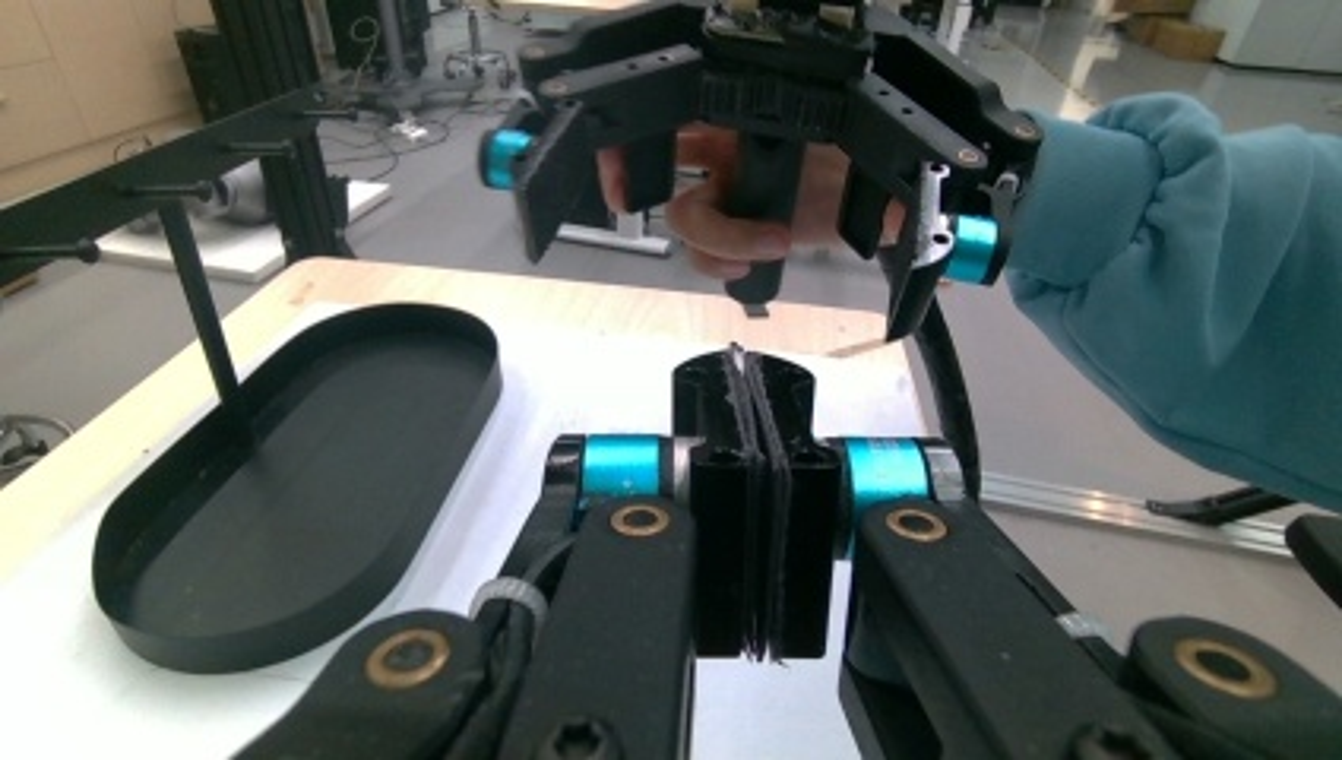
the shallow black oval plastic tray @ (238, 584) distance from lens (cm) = 35.8
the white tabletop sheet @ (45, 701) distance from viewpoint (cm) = 30.3
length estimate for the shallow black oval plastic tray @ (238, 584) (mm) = 284
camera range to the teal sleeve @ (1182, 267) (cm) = 25.7
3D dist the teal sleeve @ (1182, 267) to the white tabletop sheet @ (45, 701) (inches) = 19.9
